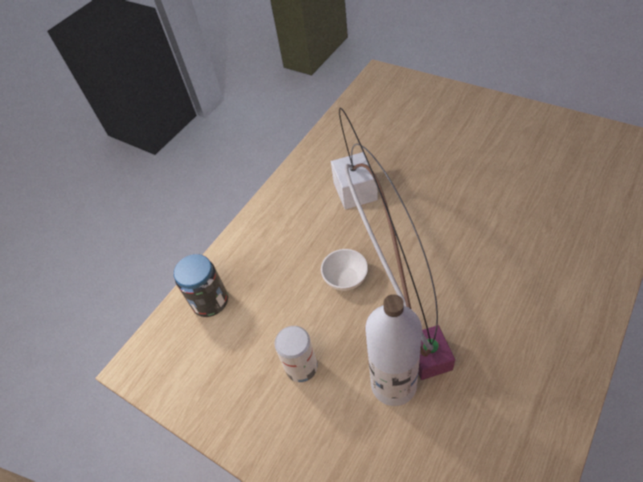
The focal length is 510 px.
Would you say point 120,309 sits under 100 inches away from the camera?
yep
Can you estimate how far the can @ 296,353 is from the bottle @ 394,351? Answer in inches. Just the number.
8.4
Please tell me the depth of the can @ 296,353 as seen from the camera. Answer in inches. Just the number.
36.2
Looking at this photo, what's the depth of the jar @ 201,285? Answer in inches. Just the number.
40.7
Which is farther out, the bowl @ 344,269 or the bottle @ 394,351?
bowl
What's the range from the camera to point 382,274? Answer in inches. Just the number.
45.0
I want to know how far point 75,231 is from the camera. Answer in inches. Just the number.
91.8
